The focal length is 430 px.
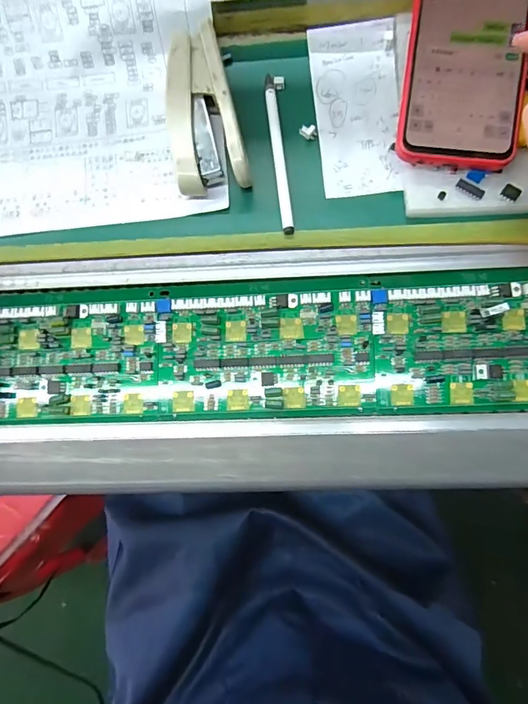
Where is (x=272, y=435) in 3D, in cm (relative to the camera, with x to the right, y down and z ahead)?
(0.6, 5.6, 29.0)

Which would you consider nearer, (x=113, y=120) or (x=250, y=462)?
(x=250, y=462)

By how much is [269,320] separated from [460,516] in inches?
38.54

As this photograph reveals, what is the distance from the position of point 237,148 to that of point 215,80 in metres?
0.052

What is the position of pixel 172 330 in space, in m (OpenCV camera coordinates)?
(-0.067, -0.016, 0.315)

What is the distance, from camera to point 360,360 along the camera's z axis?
11.96 inches

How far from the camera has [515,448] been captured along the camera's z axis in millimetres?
281

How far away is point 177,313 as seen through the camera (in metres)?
0.317

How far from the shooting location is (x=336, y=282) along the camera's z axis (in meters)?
0.313

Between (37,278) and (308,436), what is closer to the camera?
(308,436)

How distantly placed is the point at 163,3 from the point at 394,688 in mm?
555

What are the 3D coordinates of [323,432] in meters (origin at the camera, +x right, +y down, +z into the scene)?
(0.040, 0.055, 0.291)

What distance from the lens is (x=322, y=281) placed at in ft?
1.031

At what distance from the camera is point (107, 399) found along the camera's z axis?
31.2 cm

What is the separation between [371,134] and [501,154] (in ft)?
0.292

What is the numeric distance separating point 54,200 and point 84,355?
0.120 m

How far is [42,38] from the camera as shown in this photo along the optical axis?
321 mm

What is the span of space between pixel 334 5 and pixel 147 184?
0.637ft

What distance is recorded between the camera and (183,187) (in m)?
0.300

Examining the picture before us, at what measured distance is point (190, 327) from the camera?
317 millimetres

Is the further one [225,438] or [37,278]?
[37,278]
